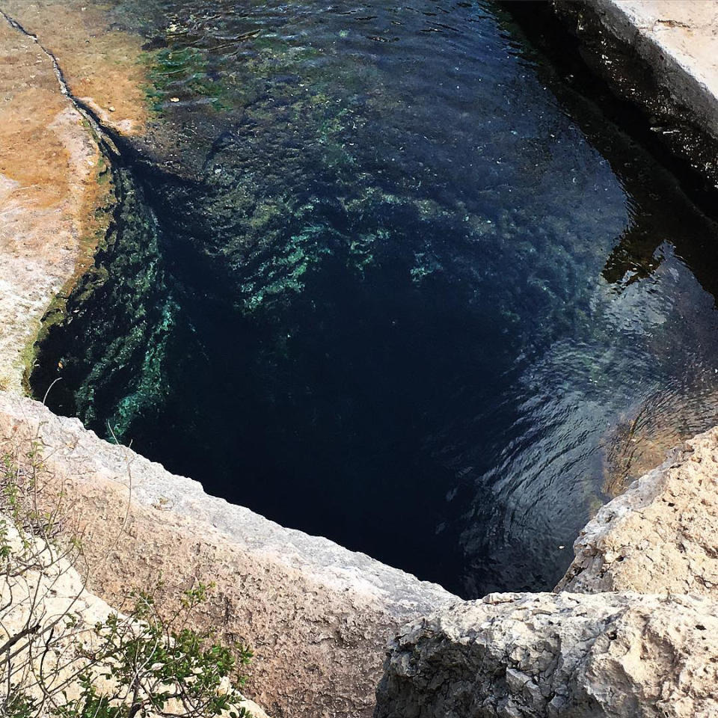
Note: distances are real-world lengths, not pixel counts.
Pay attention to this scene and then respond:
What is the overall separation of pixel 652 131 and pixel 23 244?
19.4ft

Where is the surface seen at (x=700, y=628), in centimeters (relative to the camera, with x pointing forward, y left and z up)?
(197, -88, -70)

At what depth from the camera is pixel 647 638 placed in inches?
77.6

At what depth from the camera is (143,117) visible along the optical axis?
7.45m

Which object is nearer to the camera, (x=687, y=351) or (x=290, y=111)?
(x=687, y=351)

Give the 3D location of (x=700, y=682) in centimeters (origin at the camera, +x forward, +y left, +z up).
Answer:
(185, -83, -78)

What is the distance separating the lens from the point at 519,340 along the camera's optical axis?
225 inches

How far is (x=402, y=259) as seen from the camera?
6211 millimetres

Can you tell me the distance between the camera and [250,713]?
271 cm

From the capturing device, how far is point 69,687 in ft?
9.54

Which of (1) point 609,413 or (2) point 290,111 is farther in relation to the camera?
(2) point 290,111

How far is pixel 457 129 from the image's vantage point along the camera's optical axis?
7.49m

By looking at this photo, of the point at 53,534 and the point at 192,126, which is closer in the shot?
the point at 53,534

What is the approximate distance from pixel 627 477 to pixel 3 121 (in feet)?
20.2

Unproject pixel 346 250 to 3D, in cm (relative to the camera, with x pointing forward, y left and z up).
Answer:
(625, 10, 89)

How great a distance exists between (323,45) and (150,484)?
6192 millimetres

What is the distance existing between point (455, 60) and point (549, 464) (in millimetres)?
5278

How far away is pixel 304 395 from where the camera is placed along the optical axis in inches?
210

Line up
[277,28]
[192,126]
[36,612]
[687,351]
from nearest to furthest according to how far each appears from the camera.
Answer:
[36,612] → [687,351] → [192,126] → [277,28]

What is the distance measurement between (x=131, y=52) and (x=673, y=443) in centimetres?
683

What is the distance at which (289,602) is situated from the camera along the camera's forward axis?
347 centimetres

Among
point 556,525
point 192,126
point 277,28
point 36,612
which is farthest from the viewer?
point 277,28

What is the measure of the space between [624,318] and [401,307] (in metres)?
1.73
